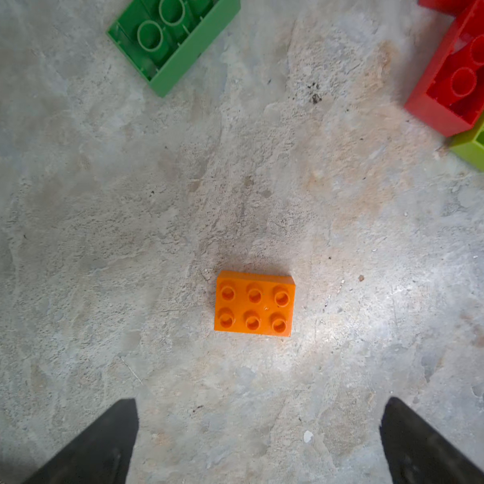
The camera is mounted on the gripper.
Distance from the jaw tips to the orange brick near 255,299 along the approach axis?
About 0.069 metres along the axis.
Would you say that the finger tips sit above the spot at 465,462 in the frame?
Yes.
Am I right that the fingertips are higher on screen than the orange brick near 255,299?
No.
